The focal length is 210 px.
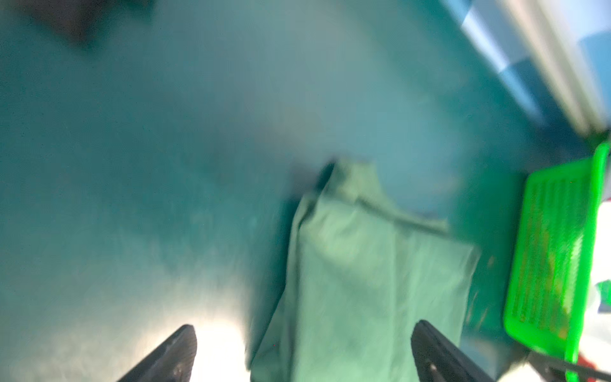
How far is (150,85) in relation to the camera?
0.497 feet

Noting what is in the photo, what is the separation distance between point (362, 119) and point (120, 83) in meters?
0.212

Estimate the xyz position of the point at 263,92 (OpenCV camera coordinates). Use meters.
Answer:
(-0.035, -0.089, 0.188)

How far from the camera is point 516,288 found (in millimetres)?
380

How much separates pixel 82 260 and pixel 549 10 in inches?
19.84

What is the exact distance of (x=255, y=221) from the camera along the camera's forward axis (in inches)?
7.44

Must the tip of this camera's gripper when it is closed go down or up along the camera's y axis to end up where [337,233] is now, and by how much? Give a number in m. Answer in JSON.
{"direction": "up", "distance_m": 0.022}

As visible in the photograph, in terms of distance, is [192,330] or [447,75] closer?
[192,330]

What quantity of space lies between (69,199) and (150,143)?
0.057 metres

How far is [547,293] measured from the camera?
34.4 centimetres

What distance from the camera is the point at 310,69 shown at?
0.680 feet

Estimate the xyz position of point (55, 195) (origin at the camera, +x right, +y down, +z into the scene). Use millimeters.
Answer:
(-154, -3, 133)

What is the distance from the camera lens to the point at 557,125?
0.425 metres

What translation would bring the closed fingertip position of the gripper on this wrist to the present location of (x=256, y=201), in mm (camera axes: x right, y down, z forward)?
(-40, -50, 94)

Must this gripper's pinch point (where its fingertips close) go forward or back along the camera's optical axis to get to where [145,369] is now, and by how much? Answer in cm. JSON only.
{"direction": "back", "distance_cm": 2.7}

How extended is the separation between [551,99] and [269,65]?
512mm

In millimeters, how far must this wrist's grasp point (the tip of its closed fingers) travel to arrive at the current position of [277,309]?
113

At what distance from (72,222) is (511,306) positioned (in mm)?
596

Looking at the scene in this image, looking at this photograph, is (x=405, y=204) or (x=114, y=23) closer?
(x=114, y=23)

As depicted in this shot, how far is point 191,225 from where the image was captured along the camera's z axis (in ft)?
0.547

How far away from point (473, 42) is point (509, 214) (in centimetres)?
29.1

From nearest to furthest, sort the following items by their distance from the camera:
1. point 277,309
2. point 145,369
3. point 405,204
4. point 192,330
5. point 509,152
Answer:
point 145,369 → point 192,330 → point 277,309 → point 405,204 → point 509,152

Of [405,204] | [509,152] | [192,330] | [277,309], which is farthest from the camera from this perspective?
[509,152]

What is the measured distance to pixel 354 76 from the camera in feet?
0.758

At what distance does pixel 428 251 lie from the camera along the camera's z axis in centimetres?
24.7

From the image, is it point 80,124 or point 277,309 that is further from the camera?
point 277,309

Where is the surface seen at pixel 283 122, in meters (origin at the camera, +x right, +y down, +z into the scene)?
(-0.018, -0.067, 0.197)
